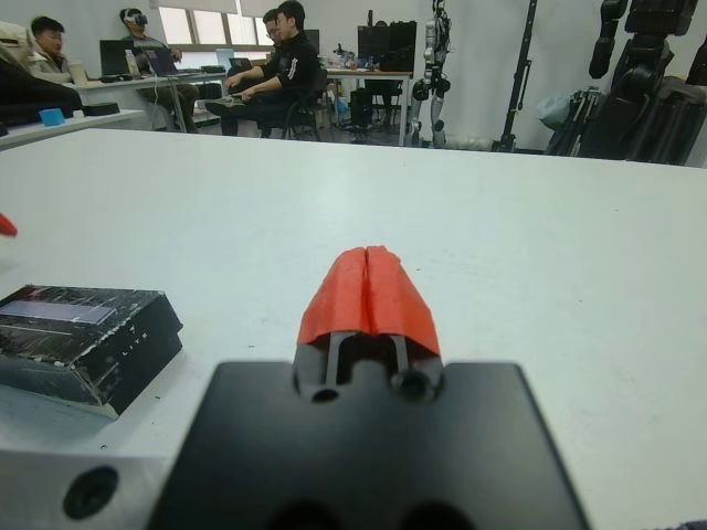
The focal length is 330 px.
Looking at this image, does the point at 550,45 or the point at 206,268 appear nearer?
the point at 206,268

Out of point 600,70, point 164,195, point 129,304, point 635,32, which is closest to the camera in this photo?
point 129,304

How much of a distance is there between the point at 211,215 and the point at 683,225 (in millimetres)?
515

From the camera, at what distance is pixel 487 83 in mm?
2485

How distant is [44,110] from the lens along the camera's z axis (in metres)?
0.839

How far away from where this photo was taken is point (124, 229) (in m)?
0.333

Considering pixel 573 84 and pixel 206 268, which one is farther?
pixel 573 84

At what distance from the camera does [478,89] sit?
2.522 metres

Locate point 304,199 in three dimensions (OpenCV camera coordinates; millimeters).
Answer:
(-75, -109, 415)

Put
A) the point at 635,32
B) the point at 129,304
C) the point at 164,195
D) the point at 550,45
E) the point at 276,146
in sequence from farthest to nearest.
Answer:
the point at 550,45 → the point at 635,32 → the point at 276,146 → the point at 164,195 → the point at 129,304

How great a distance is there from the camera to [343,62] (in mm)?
3138

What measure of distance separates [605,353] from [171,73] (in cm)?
359.6

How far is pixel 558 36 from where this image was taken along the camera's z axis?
7.413ft

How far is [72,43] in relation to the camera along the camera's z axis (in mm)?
2419

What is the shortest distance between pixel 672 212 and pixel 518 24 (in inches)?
105.00

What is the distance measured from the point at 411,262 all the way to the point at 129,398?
0.691 ft

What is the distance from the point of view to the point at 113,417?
0.505ft

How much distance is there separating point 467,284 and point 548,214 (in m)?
0.197

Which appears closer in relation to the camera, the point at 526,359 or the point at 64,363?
the point at 64,363

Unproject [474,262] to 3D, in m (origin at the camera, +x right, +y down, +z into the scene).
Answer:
(0.095, -0.020, 0.283)

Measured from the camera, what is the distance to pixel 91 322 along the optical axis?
15.6cm

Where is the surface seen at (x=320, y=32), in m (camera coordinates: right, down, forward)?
(-0.428, -2.509, 3.242)

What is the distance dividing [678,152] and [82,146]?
2.714 meters
